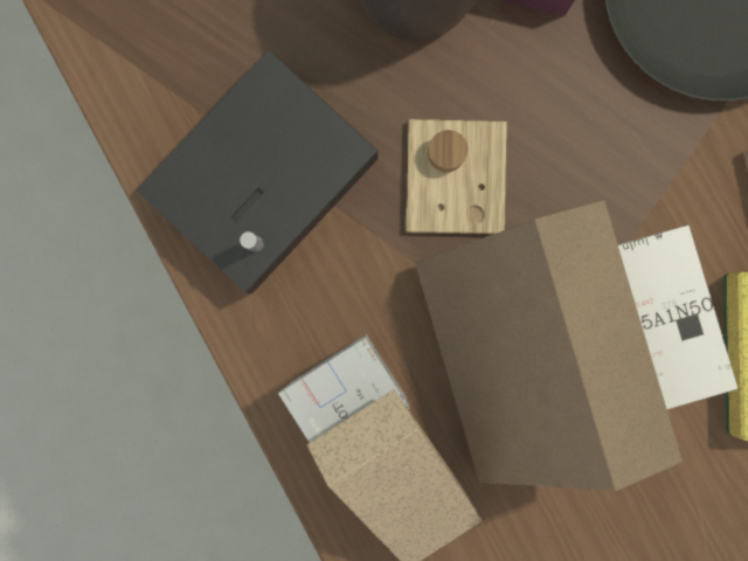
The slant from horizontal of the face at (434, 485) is 52°.
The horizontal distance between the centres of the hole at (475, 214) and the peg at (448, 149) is 4 centimetres.
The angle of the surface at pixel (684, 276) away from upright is 90°.
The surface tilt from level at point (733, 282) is 90°.
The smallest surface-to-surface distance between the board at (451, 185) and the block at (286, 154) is 2 centimetres.
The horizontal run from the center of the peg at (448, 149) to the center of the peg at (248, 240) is 14 centimetres.
